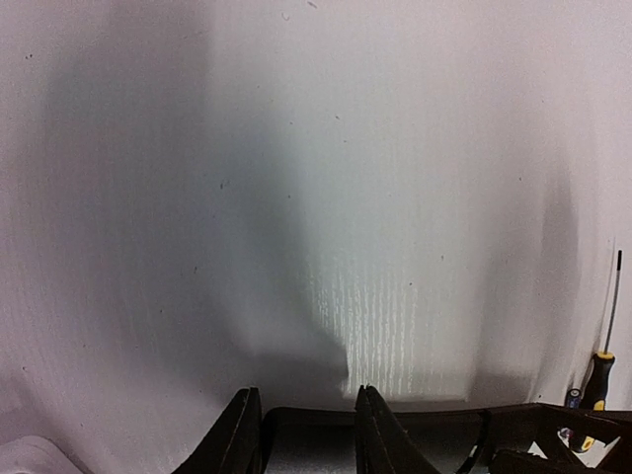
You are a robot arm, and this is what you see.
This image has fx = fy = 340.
Which is the far one, the spot at pixel 549,426 or the spot at pixel 204,60? -> The spot at pixel 549,426
Which is the far one, the spot at pixel 528,412 or the spot at pixel 184,185? -> The spot at pixel 528,412
Determine whether the spot at pixel 391,125 is located at a distance greater than 7 centimeters from the camera. (yes/no) -> Yes
